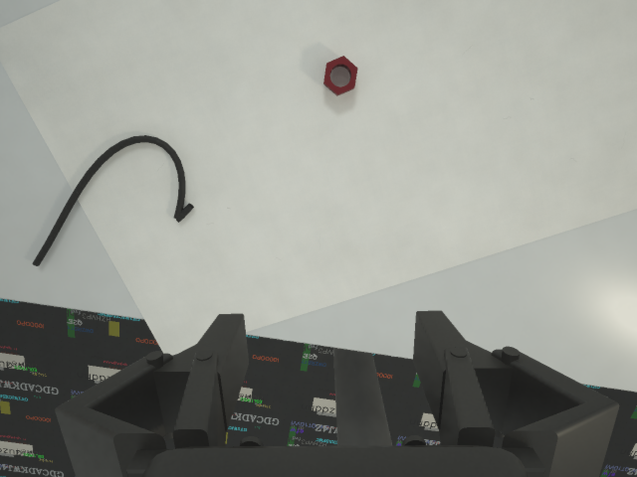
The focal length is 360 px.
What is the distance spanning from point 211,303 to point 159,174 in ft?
0.33

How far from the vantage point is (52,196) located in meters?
0.26

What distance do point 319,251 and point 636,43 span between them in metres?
0.24

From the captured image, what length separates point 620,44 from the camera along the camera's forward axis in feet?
0.73

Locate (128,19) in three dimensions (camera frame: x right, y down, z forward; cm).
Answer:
(-11.6, -13.4, 22.1)

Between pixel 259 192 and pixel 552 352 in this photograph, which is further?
pixel 552 352

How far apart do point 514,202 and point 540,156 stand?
3.4cm

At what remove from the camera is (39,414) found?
3.763 ft

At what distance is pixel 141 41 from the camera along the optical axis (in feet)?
0.74

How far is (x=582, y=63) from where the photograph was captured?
22.5 cm

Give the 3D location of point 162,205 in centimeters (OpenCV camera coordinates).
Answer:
(-11.0, -2.3, 25.5)

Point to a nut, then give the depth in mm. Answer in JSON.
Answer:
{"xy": [350, 70], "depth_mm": 218}

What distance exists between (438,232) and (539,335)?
0.12m

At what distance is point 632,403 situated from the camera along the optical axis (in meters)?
1.10

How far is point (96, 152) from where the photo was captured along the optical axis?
0.24 m

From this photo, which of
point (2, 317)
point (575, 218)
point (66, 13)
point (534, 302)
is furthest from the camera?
point (2, 317)

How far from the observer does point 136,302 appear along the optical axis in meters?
0.28

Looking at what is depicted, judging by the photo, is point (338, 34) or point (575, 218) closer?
point (338, 34)
